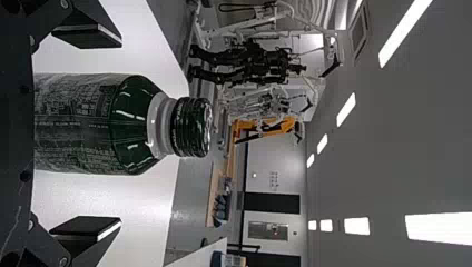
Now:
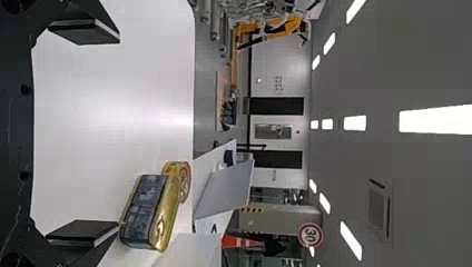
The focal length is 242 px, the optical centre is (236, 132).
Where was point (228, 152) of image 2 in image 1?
[216, 255]
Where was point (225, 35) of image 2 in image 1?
[224, 129]
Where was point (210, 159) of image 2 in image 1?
[195, 262]
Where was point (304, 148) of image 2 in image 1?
[302, 252]
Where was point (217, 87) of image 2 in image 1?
[212, 179]
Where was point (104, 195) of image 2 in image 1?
out of view
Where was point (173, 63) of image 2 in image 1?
hidden
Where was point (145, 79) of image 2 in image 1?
hidden
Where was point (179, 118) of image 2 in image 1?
[150, 204]
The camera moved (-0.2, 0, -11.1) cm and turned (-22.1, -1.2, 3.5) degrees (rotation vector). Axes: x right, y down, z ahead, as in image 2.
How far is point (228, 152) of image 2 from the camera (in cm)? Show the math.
Match in image 1: (216, 255)
Lens distortion: small
Corrected for the turn = (216, 255) rotated by (22.1, 1.2, -3.5) degrees = (227, 153)
Disparity in x = 227 - 228 = -1 px, too small to triangulate
Estimated depth ≈ 154.1 cm
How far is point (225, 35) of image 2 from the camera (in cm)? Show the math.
Match in image 1: (224, 129)
Lens distortion: small
Corrected for the turn = (224, 129) rotated by (22.1, 1.2, -3.5) degrees = (225, 31)
Disparity in y = 31 - 35 = -4 px, too small to triangulate
Estimated depth ≈ 422.5 cm
